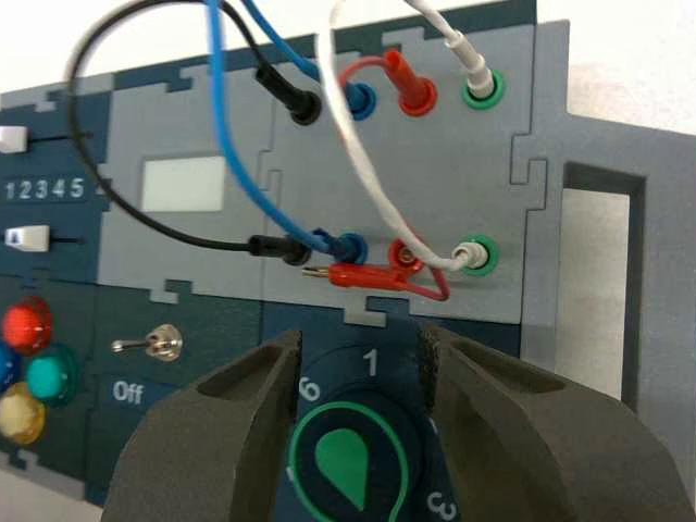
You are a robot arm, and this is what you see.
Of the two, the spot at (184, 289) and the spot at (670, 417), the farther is the spot at (184, 289).
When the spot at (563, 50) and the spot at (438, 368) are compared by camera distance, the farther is the spot at (563, 50).
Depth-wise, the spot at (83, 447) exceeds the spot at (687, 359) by 9.7 cm.
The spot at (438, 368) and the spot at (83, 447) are 20.4 cm apart.
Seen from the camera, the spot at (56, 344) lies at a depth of 24.0 cm.
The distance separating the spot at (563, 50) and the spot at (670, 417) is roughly 11.6 cm.
